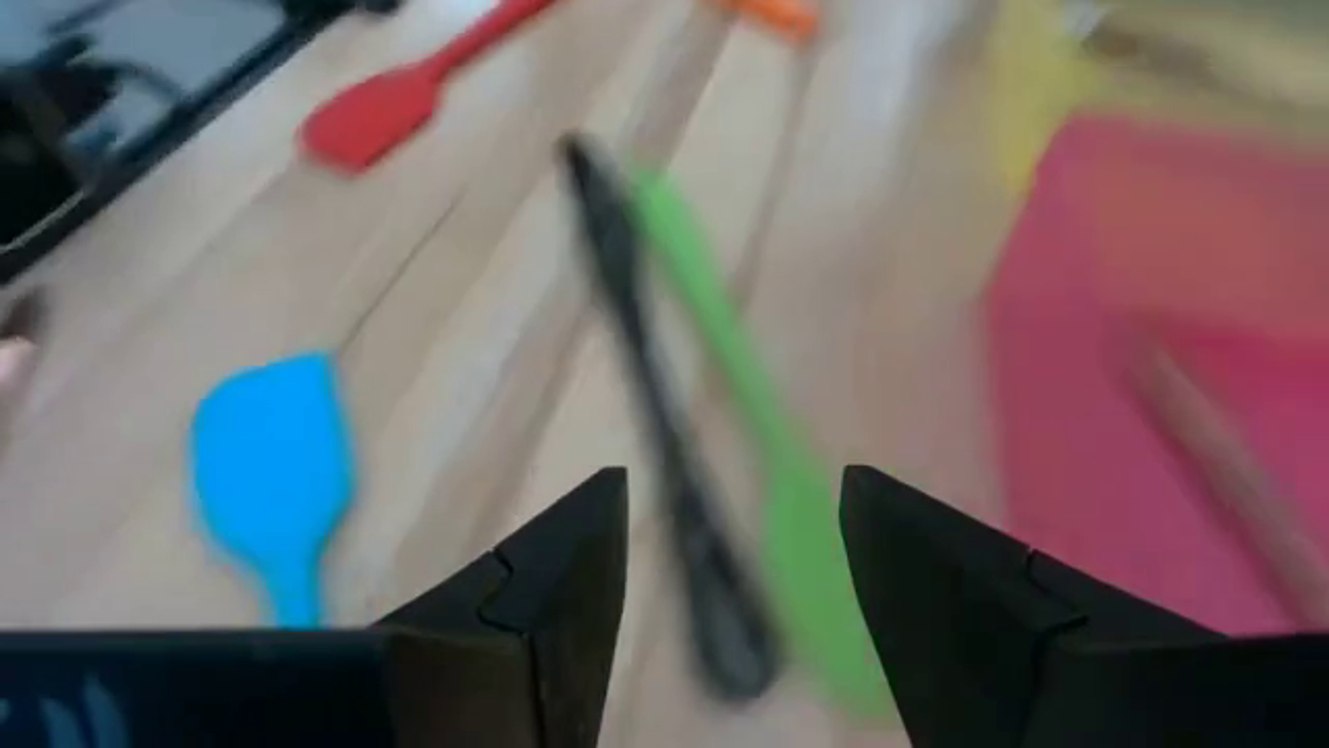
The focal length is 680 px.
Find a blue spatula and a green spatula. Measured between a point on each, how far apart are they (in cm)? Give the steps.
Blue spatula: pixel (270, 439), depth ~ 18.9 cm
Green spatula: pixel (804, 559), depth ~ 18.3 cm
Difference across the image ~ 15.3 cm
Depth difference = 18.9 - 18.3 = 0.6 cm
Total distance = sqrt(difference across the image**2 + depth difference**2) = sqrt(15.3**2 + 0.6**2) = 15.3 cm
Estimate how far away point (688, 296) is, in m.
0.236
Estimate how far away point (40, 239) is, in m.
0.220
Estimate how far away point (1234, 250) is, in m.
0.259
